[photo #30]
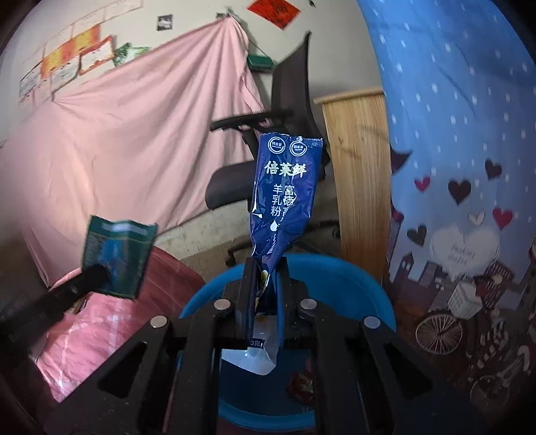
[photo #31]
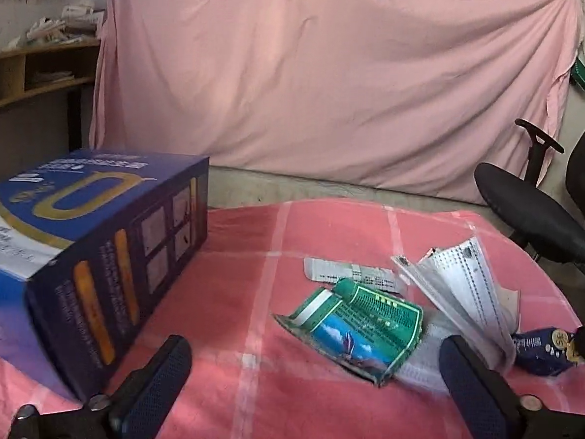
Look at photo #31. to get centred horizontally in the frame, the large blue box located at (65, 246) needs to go right.
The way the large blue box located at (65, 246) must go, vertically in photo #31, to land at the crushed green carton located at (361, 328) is down.
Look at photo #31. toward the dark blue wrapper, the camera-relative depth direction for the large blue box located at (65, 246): farther
